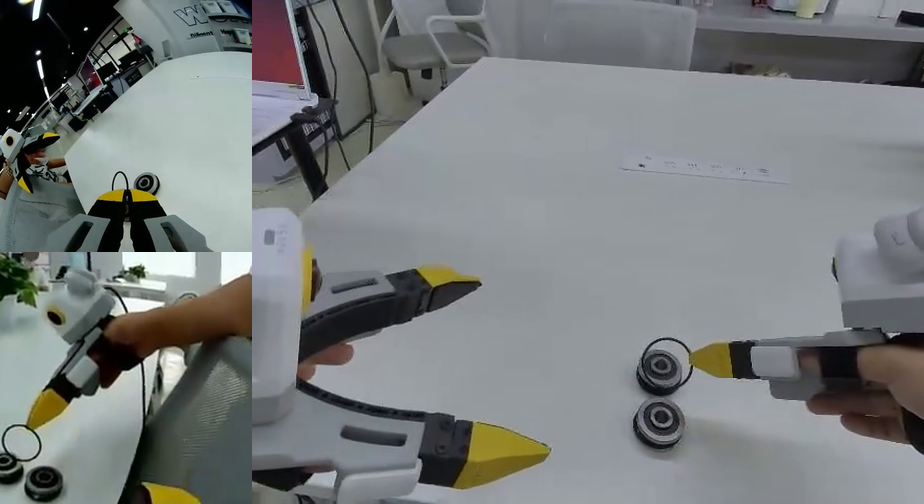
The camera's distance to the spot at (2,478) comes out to 253 mm.
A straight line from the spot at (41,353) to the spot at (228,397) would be 528 mm long.
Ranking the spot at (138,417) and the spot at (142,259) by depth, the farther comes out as the spot at (142,259).
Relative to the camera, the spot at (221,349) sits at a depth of 333 mm.
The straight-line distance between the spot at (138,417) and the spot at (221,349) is 185 mm.
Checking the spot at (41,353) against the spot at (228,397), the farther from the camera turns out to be the spot at (41,353).
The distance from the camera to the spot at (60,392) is 263 mm.
